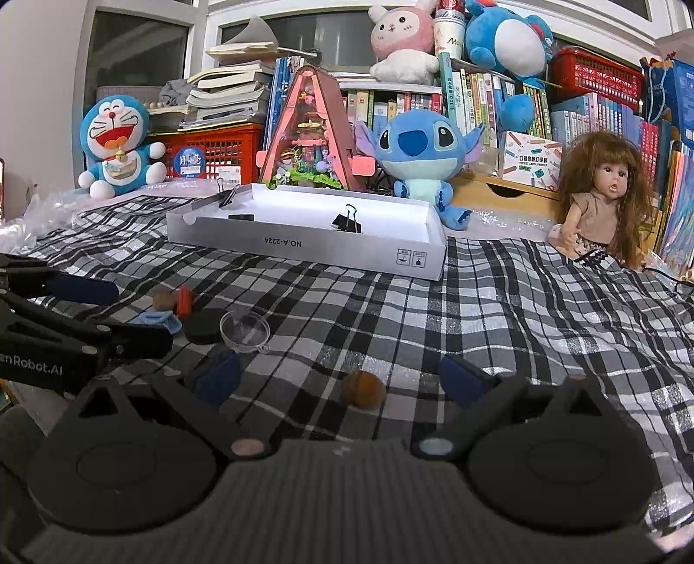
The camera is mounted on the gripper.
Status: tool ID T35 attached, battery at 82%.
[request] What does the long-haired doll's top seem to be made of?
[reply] It seems to be made of fabric.
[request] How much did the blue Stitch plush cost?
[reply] I can't tell what it cost, because the photo doesn't show its price.
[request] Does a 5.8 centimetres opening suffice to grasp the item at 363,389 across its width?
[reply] Yep.
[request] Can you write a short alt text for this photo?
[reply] A robot gripper faces a table with a checked cloth, small objects and a shallow white box, with plush toys and books behind.
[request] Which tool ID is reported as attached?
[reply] The attached tool ID is T35.
